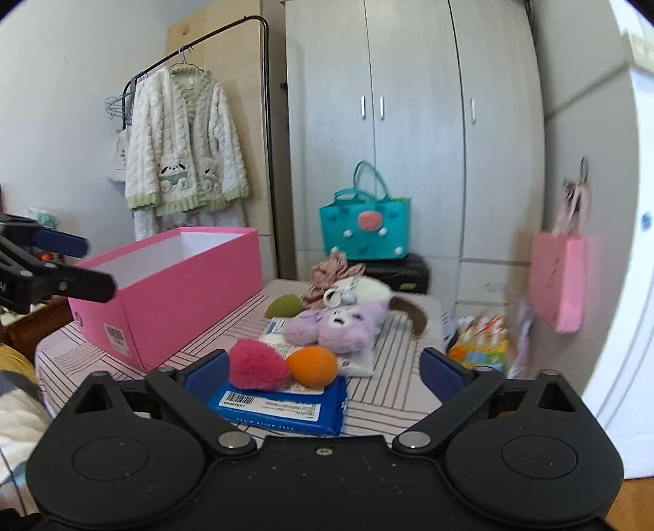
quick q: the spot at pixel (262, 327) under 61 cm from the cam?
Yes.
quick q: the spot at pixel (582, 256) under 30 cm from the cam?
No.
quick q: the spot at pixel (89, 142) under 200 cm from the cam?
Yes.
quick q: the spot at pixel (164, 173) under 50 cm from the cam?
No.
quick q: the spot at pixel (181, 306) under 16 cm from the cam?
No.
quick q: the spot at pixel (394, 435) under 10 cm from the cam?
No.
